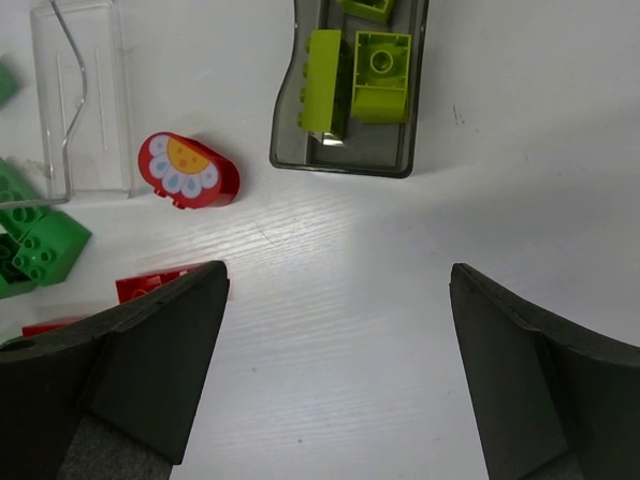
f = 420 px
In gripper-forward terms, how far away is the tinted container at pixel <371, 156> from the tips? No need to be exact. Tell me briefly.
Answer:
The tinted container at pixel <371, 156>: 0.14 m.
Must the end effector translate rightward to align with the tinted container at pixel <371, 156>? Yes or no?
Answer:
Yes.
